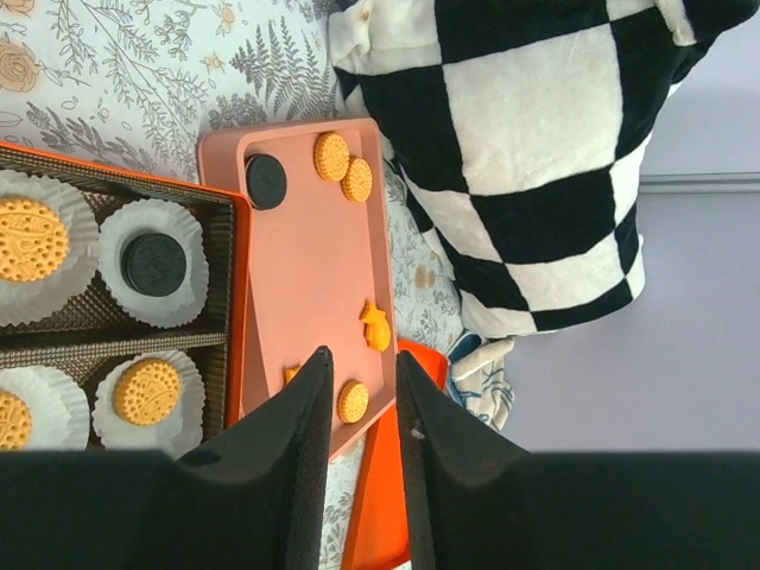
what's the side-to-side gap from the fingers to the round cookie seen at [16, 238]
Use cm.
Maybe 19.6 centimetres to the left.
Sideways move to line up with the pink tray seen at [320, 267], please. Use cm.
5.3 centimetres to the left, roughly.
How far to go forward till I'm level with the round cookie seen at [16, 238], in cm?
Close to 12.0 centimetres.
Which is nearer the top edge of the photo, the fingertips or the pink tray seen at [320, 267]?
The pink tray seen at [320, 267] is closer to the top edge than the fingertips.
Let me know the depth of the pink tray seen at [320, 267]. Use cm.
52.4 centimetres or so.
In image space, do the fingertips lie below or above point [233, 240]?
The fingertips appear below point [233, 240] in the image.
